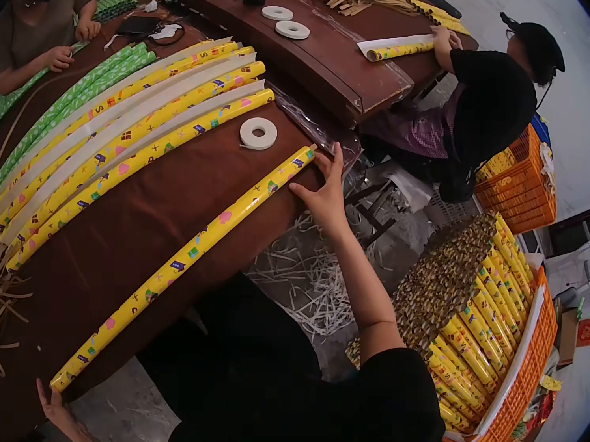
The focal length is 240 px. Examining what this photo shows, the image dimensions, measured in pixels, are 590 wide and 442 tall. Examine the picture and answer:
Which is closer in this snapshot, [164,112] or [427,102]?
[164,112]

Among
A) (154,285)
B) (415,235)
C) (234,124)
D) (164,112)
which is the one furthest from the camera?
(415,235)

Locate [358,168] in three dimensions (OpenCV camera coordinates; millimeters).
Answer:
(391, -320, 1437)

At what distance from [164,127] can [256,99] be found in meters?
0.19

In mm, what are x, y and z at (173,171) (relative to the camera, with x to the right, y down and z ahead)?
(-214, -89, 385)

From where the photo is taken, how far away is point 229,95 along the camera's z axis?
41.6 centimetres

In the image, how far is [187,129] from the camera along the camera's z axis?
0.39 m

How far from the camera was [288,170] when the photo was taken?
16.11 inches

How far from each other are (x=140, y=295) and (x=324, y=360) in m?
1.05

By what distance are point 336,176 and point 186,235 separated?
0.858ft

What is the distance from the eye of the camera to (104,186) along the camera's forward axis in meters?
0.33

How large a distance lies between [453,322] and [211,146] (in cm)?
65.9

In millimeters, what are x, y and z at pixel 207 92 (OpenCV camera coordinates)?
(-158, -240, 382)

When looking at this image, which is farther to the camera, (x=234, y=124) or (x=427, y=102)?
(x=427, y=102)

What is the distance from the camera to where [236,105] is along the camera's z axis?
0.42 meters

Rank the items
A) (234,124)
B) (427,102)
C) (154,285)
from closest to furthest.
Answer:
(154,285) < (234,124) < (427,102)

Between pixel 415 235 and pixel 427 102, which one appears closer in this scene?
pixel 415 235

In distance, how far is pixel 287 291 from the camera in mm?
1141

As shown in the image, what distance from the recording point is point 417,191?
84.8 cm

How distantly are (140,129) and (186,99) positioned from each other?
100mm

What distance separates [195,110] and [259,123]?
0.417 ft

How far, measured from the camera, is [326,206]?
0.38m

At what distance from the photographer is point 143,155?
0.35m
